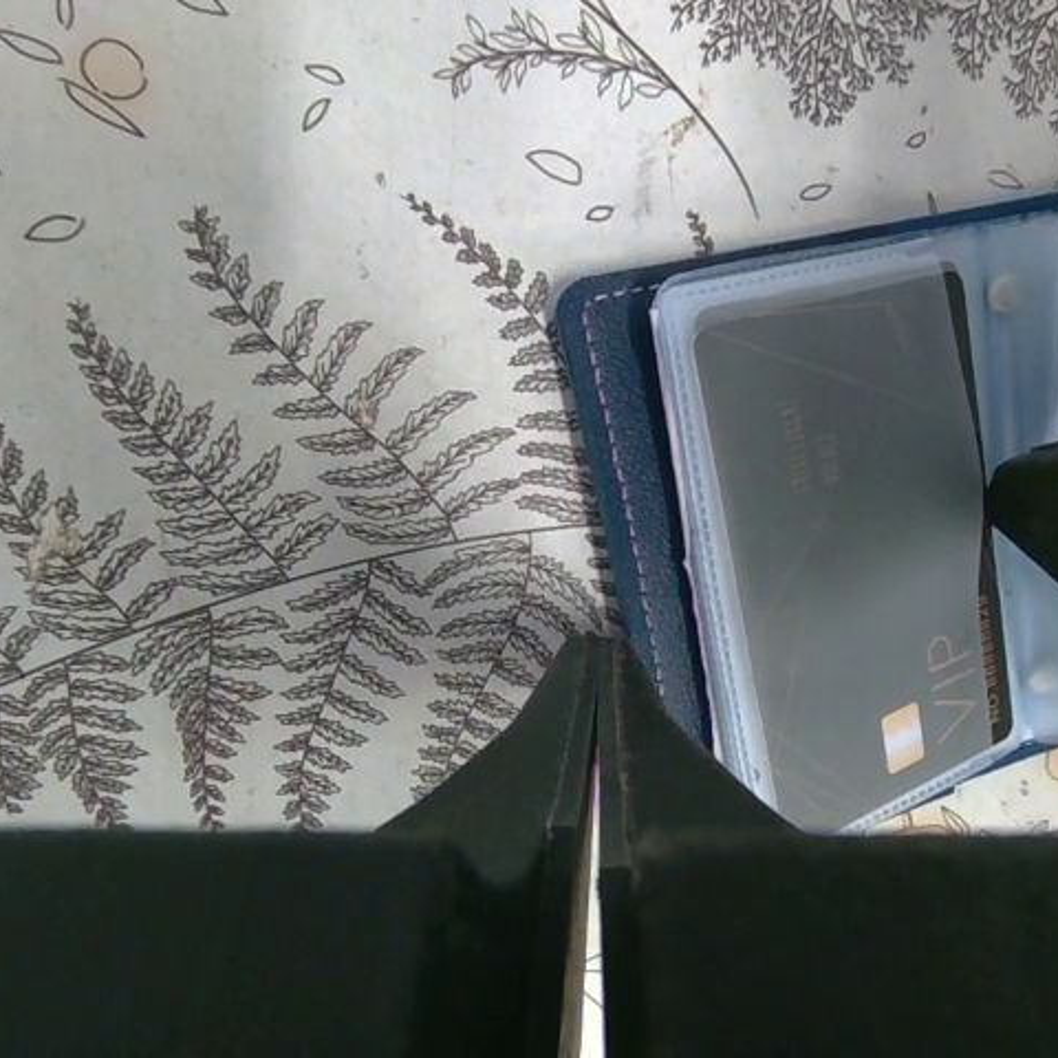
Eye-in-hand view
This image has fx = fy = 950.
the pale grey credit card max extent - 9 cm
